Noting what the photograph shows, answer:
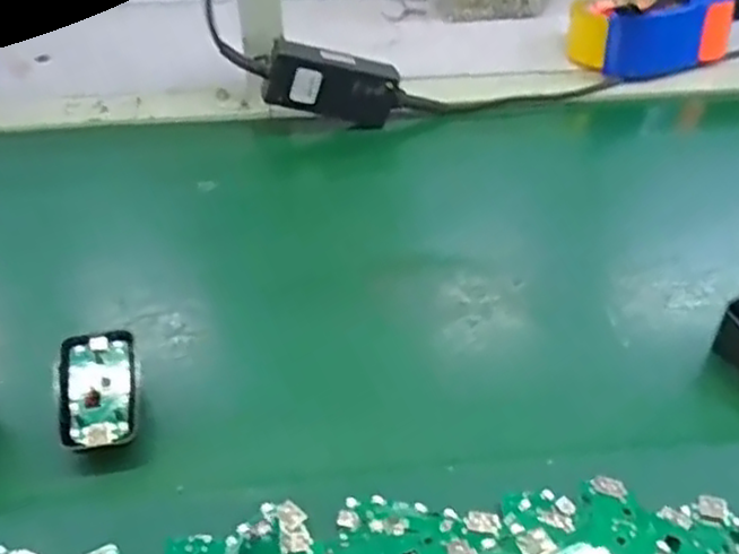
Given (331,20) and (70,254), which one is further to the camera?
(331,20)

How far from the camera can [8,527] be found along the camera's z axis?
39.0cm

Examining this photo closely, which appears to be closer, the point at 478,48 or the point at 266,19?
the point at 266,19

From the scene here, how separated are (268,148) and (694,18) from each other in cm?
43.4

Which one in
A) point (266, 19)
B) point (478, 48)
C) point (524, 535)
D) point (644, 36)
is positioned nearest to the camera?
point (524, 535)

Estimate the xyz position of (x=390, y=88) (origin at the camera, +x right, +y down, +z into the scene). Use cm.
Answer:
(1.9, -16.7, 68.0)

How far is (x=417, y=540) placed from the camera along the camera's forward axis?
14.13 inches

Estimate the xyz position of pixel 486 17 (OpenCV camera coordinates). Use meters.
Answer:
(0.135, -0.300, 0.888)

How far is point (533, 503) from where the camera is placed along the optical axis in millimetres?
392

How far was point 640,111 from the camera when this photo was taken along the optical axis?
0.768 meters

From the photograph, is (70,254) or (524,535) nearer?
(524,535)

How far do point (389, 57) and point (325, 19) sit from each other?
101 mm

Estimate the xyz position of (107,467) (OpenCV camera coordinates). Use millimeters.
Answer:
(-143, 104, 420)

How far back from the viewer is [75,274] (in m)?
0.680

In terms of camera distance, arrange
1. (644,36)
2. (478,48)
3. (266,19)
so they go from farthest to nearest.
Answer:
(478,48), (644,36), (266,19)

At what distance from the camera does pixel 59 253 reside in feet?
2.219

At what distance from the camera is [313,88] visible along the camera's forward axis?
657 millimetres

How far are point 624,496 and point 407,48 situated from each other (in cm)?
56.4

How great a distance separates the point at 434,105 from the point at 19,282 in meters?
0.403

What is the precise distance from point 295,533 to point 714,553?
0.203 m

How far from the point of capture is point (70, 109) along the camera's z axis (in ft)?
2.343

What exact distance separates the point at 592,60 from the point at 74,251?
531mm

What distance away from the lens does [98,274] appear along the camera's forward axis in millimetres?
687
